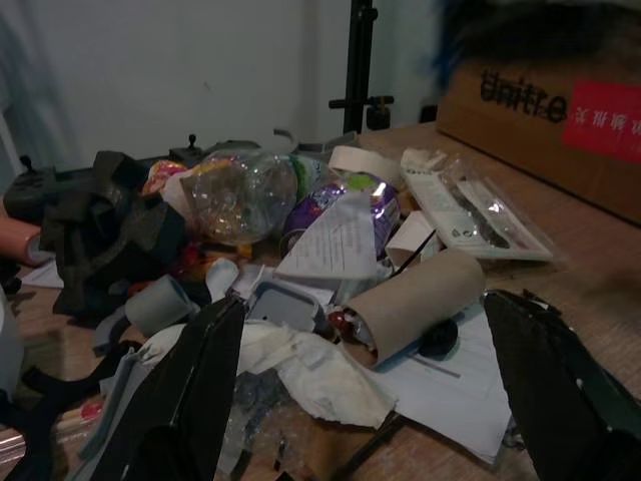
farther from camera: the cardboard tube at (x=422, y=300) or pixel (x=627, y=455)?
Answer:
The cardboard tube at (x=422, y=300) is deeper.
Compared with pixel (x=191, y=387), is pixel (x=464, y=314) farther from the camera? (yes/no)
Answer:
yes
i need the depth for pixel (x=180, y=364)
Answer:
Depth: 2.9 in.
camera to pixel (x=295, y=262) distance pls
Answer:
Looks like 10.4 in.
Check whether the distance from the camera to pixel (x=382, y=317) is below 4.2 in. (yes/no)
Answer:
no
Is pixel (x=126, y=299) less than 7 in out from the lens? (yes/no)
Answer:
no
